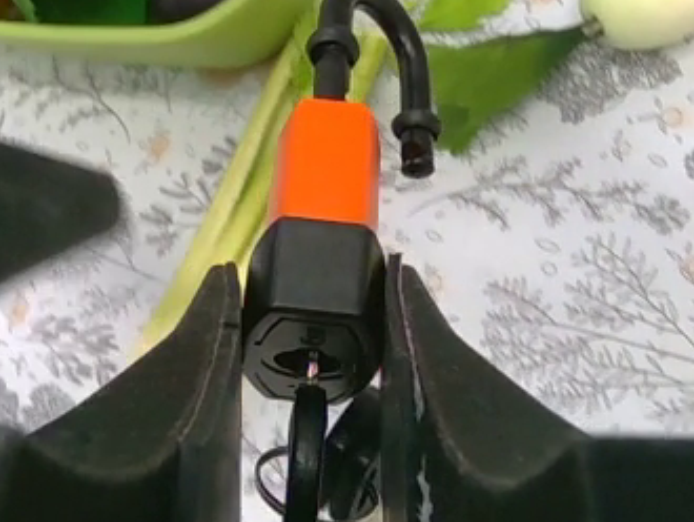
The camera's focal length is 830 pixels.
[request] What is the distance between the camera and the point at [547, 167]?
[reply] 398 millimeters
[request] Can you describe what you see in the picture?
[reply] An orange and black padlock with its shackle open and a key in it is between my gripper fingers, above a white cloth with a grey plant pattern, with a green stalk, a leaf and part of a green container nearby.
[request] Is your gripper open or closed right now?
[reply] Closed around an object.
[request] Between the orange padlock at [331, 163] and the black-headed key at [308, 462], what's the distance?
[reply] 47 millimeters
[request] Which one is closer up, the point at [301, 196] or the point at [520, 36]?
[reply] the point at [301, 196]
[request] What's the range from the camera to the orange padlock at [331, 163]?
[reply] 136 millimeters
